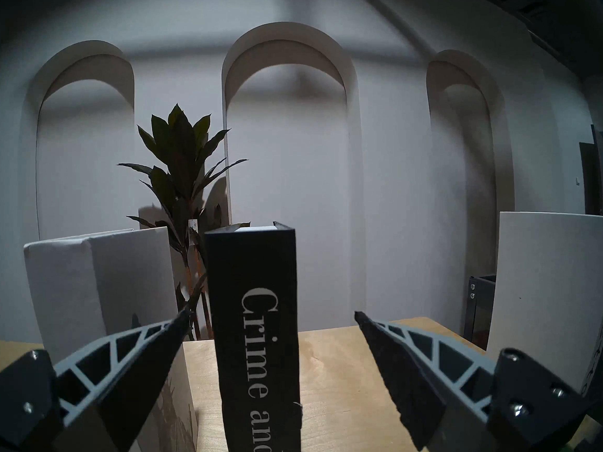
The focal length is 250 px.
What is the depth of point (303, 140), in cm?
158.9
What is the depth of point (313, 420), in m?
0.323
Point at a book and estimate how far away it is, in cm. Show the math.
Pixel: (251, 265)
Edge pixels: (218, 372), (298, 364)
Apparent size = sqrt((298 - 218)**2 + (372 - 364)**2) = 80 px
Real size ~ 3.8 cm
Distance from the camera = focal length * real size / apparent size = 250 * 3.8 / 80 = 11.9 cm
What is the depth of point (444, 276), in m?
1.817
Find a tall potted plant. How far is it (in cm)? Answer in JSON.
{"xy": [181, 145], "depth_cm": 104.5}
